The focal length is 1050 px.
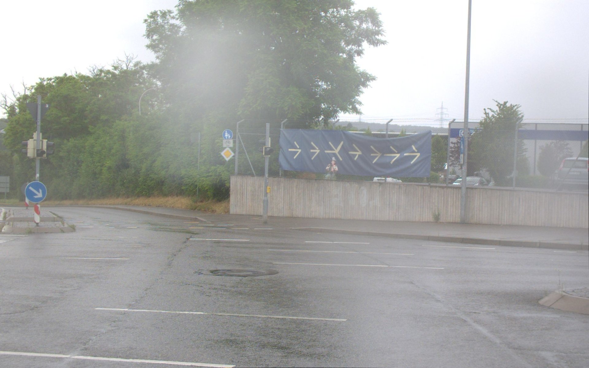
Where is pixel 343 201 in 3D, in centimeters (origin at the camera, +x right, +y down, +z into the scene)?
(175, 73, 3635)

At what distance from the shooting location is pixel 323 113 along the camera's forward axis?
143 ft

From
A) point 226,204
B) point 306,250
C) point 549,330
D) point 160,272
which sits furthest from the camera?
point 226,204

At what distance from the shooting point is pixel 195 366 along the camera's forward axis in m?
8.48

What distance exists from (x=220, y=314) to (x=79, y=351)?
2.95 m

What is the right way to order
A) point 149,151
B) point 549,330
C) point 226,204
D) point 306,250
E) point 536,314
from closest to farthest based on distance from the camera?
point 549,330 → point 536,314 → point 306,250 → point 226,204 → point 149,151

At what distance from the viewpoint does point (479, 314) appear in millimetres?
12001

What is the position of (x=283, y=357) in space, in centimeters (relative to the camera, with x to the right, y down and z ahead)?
(-8, 151, 904)

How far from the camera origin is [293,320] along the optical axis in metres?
11.3

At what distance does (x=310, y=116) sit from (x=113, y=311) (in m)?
31.3

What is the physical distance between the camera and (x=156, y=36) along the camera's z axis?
170 feet

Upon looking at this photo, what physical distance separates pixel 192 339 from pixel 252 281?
18.0 feet

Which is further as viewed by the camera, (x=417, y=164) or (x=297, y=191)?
(x=297, y=191)

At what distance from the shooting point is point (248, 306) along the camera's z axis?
40.9 ft

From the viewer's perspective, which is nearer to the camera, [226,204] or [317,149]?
[317,149]

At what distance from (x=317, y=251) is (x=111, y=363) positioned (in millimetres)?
13461

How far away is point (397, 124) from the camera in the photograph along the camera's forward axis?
34.9m

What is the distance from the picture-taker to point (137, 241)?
24162 mm

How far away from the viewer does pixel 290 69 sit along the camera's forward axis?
4317 centimetres

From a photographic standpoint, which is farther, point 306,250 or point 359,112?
point 359,112

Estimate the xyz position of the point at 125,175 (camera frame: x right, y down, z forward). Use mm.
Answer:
(-11591, -344, 73146)

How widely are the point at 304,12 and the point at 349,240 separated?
57.7 ft

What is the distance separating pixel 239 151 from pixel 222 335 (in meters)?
30.8
